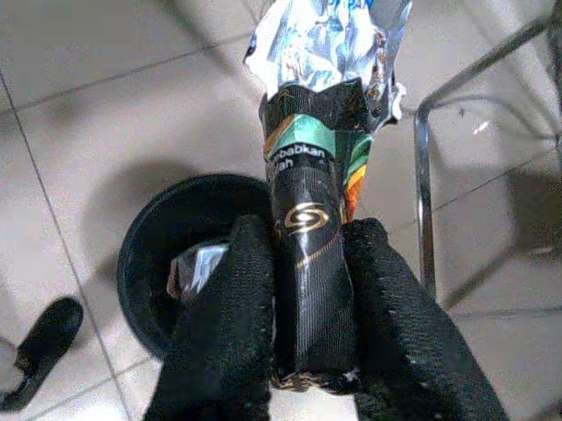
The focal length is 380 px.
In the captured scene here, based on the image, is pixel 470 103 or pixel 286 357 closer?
pixel 286 357

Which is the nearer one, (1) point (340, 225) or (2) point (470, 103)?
(1) point (340, 225)

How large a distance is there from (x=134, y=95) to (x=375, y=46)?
0.750m

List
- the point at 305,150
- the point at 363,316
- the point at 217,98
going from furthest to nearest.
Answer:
the point at 217,98 > the point at 305,150 > the point at 363,316

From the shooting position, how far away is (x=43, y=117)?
725 millimetres

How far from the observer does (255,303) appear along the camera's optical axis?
0.212 ft

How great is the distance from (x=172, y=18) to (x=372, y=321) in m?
0.909

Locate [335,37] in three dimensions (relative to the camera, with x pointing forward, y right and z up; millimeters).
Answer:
(110, 16, 51)

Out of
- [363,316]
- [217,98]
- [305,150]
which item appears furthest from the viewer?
[217,98]

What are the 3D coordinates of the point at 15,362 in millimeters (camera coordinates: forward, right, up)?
(546, -381, -218)

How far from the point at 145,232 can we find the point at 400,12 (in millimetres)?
424

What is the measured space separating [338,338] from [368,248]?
0.78 inches

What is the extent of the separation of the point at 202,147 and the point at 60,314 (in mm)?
385

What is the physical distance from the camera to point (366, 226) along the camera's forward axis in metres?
0.091

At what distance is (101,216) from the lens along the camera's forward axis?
27.29 inches

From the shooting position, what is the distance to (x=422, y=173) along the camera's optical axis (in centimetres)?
80.7

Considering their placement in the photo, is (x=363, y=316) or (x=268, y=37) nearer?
(x=363, y=316)

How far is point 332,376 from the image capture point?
69 mm

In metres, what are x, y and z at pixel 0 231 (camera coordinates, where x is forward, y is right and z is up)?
(0.664, -0.494, -0.037)

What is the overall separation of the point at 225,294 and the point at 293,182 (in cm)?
3.1

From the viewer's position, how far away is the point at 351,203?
0.118m

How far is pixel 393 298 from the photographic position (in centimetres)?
6.6

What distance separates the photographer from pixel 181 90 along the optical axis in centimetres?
77.8
